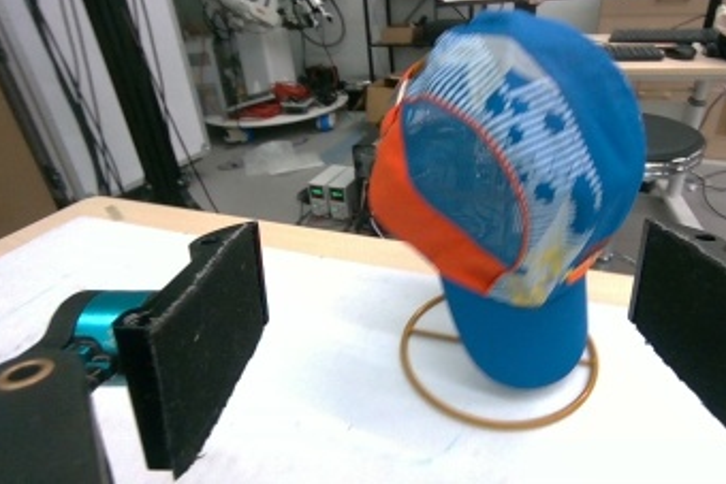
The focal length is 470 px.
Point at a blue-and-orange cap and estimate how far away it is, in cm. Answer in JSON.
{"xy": [513, 175], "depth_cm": 22.4}
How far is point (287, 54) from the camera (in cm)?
292.0
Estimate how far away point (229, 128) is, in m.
2.774
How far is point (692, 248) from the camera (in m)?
0.085
